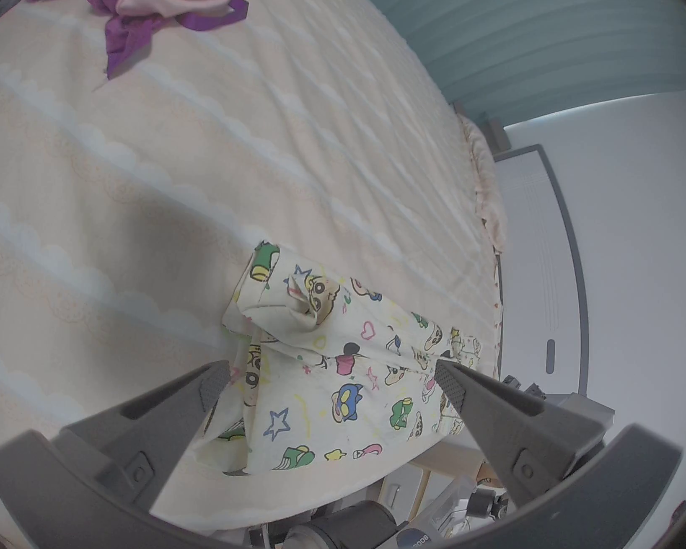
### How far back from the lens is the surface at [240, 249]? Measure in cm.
14.4

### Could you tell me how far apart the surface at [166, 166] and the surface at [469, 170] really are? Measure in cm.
107.7

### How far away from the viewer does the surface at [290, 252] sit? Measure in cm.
16.5

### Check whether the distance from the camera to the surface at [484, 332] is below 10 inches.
no

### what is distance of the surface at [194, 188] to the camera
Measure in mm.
122

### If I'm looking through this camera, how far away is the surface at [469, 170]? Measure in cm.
83.6

